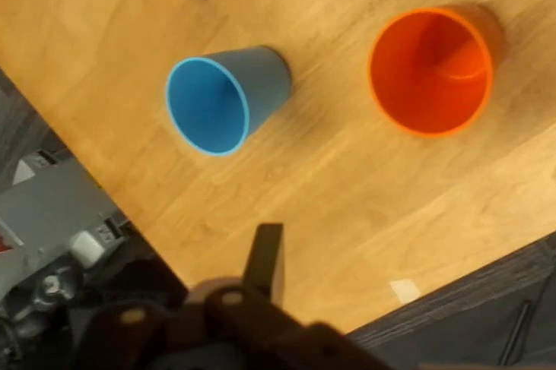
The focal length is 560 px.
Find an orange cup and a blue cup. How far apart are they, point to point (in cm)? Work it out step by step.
Orange cup: pixel (436, 50), depth: about 40.5 cm
Blue cup: pixel (207, 86), depth: about 45.5 cm
Gap across the image: about 17.8 cm
Depth gap = 45.5 - 40.5 = 5.0 cm
Total distance = sqrt(gap across the image^2 + depth gap^2) = sqrt(17.8^2 + 5.0^2) = 18.5 cm
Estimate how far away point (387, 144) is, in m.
0.46
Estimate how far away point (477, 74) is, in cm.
39.9
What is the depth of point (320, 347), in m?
0.09
